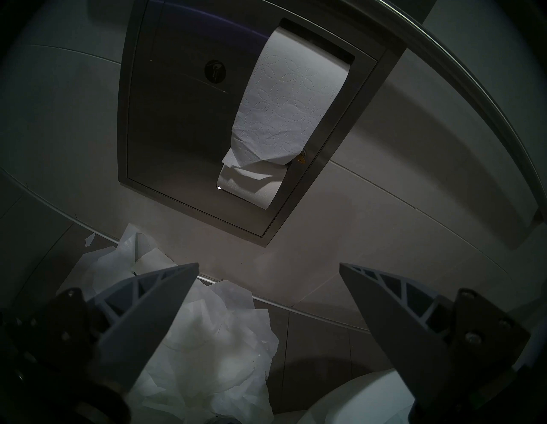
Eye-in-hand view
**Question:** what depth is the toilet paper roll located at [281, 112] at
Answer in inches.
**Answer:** 11.8 in

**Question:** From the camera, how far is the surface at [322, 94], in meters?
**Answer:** 0.280 m

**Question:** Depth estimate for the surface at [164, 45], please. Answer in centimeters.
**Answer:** 30.0 cm

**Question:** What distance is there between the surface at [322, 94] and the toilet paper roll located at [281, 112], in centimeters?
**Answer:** 6.3 cm

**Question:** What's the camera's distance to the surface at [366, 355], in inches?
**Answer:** 31.0 in

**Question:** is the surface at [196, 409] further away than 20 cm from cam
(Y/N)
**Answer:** Y

